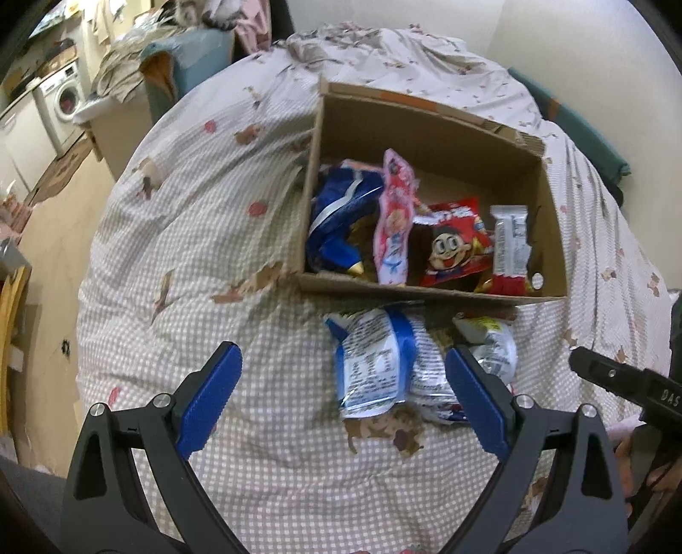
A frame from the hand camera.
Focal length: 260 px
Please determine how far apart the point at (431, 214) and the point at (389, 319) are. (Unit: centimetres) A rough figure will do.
11
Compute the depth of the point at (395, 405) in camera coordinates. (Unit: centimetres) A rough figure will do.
21
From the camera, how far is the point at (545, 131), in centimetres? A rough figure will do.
57
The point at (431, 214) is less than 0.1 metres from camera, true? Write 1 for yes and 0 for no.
0
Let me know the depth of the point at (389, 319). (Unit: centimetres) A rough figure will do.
20
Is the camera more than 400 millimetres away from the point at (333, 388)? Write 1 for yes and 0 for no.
0
